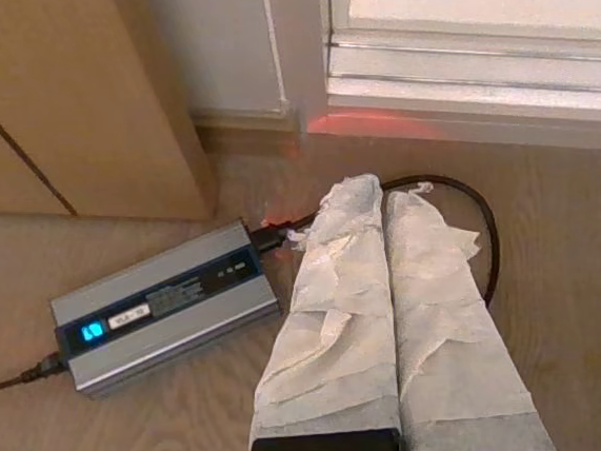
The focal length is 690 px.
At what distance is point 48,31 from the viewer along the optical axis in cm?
50.4

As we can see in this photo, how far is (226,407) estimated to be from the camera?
2.427 ft

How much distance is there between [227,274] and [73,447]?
0.817ft

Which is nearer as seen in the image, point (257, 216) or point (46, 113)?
point (46, 113)

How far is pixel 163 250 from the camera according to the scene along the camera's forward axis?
817 millimetres

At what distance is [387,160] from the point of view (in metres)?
0.839

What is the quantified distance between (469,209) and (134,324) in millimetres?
403

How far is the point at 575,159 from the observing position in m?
0.826

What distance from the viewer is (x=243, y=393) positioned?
29.30 inches

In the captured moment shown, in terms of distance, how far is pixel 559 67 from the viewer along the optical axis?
79.3cm

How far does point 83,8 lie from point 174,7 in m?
0.195

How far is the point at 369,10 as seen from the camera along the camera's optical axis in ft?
2.733

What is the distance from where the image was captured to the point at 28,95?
0.583 metres

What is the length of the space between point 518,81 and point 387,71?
0.494 ft

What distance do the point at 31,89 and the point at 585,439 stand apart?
62.9 centimetres

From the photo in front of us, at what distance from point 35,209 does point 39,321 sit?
0.131 metres

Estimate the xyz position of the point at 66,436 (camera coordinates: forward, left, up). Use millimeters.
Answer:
(741, 253, -228)

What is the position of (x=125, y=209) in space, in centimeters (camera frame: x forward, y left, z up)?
(79.2, 20.1, 1.9)

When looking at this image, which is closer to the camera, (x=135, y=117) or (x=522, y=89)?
(x=135, y=117)

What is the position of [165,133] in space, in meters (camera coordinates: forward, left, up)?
(0.630, 0.123, 0.084)

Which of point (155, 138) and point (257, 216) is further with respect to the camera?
point (257, 216)
